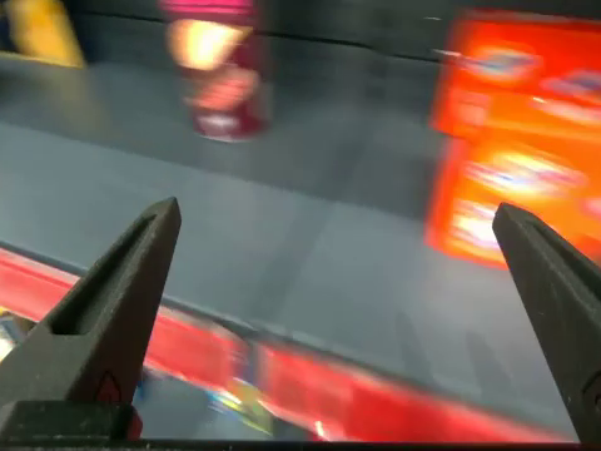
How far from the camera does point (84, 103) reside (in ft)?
1.503

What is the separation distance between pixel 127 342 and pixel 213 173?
0.283 meters

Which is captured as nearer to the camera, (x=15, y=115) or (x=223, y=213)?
(x=223, y=213)

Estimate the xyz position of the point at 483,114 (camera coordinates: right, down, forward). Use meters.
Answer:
(0.105, -0.064, 0.231)

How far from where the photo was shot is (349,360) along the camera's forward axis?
234mm

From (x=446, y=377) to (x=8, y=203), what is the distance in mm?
352

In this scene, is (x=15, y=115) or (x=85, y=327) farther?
(x=15, y=115)

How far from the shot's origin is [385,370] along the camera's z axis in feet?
0.750

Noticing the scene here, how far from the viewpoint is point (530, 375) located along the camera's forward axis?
22.4 cm

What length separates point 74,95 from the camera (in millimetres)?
471

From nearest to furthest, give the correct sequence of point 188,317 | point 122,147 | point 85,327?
point 85,327
point 188,317
point 122,147

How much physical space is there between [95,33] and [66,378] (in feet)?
1.845

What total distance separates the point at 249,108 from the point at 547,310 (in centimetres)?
33.6

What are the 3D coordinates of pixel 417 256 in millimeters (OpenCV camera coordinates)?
(82, 21, 288)

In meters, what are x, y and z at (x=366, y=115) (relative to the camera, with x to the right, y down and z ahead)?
(0.069, -0.115, 0.429)

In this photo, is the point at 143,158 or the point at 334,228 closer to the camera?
the point at 334,228

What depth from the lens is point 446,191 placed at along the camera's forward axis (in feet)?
0.885

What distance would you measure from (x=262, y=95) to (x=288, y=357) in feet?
1.015

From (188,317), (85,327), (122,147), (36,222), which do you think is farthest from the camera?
(122,147)

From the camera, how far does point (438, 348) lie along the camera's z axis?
0.236 meters

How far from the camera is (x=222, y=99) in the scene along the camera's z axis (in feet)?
1.219

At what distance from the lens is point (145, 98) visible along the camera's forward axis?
461mm
